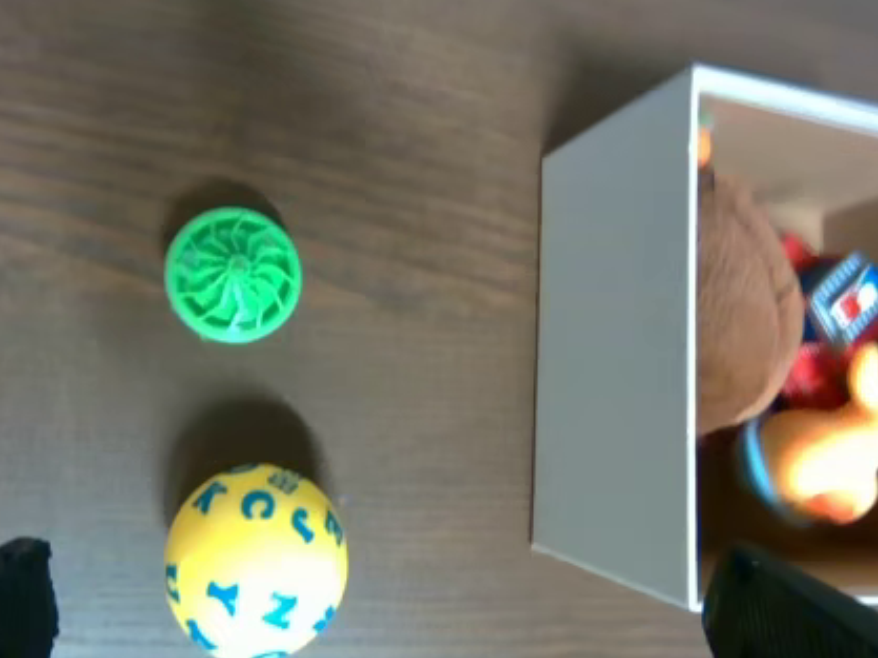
For a grab at the centre of this view, which way would the grab be too far relative to the ball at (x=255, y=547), left or right? Answer in JSON.
Answer: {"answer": "right"}
Would the test x > width / 2 evaluate to true for the ball? Answer in JSON.
Answer: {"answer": "no"}
Suppose a robot drags the brown plush toy a little to the left. Relative to the image, is that toward the centre or away from the centre? Answer in JSON.
Answer: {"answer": "toward the centre"}
In standard image coordinates, where y grows downward, which of the brown plush toy or the ball has the larger y value? Answer in JSON.
Answer: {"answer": "the ball"}
